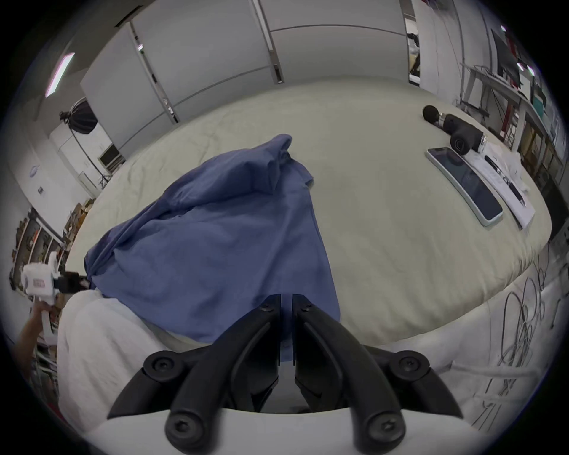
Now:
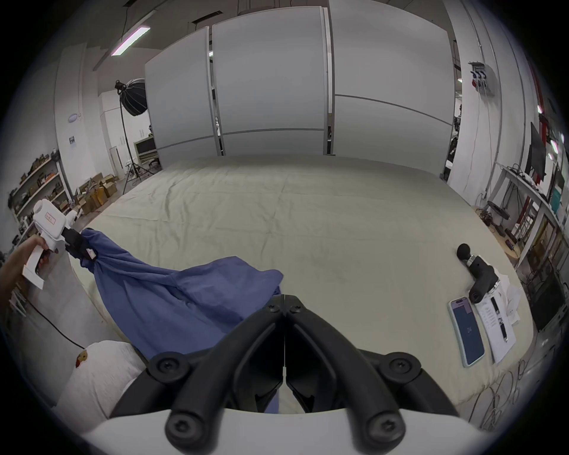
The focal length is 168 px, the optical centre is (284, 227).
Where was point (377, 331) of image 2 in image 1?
[331, 182]
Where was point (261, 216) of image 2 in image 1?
[203, 140]
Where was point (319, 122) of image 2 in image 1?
[262, 61]
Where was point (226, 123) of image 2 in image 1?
[173, 96]
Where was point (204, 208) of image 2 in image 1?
[157, 161]
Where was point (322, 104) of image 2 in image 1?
[260, 45]
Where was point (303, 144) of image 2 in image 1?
[253, 86]
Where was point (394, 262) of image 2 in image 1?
[343, 125]
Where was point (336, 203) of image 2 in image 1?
[276, 105]
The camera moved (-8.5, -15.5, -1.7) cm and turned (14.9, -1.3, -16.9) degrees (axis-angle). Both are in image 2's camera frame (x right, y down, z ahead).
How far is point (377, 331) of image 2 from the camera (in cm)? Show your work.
Same point in image 1: (331, 182)
Lens distortion: too large to triangulate
Depth: about 21.5 cm
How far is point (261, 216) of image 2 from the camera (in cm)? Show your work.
Same point in image 1: (203, 140)
Lens distortion: too large to triangulate
Depth: about 46.7 cm
